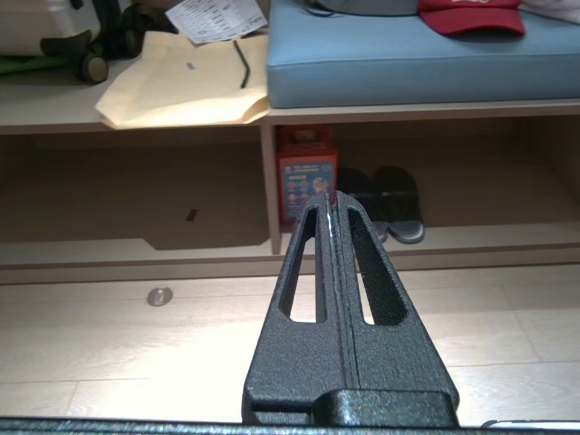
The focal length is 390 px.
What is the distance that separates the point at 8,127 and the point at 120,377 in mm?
512

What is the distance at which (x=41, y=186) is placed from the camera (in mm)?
1144

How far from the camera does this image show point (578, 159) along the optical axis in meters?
1.002

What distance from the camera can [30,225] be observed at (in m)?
1.022

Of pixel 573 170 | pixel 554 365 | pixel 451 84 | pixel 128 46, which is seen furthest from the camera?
pixel 573 170

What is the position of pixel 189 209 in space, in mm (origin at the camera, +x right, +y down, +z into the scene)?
(-265, -21, 1044)

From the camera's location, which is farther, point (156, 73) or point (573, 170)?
point (573, 170)

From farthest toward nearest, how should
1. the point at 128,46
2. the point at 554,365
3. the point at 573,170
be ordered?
the point at 573,170, the point at 128,46, the point at 554,365

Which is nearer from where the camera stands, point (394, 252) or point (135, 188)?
point (394, 252)

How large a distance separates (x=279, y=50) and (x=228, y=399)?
644mm

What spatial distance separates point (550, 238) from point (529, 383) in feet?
1.198

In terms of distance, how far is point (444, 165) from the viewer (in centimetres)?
115.5

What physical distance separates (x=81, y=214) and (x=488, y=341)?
3.400 feet

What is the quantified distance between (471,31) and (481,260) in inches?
20.48

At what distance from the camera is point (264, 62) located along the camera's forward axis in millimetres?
847

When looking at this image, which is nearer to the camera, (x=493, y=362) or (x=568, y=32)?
(x=568, y=32)

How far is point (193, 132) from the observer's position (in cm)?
125.2

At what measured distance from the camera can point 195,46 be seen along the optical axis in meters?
0.932

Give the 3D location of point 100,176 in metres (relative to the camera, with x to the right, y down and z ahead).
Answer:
(-0.561, -0.123, 1.170)

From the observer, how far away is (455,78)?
2.196ft

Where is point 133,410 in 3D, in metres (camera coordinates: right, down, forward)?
(-0.292, 0.361, 0.730)

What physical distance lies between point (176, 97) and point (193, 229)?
371mm

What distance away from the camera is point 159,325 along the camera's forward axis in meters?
0.870
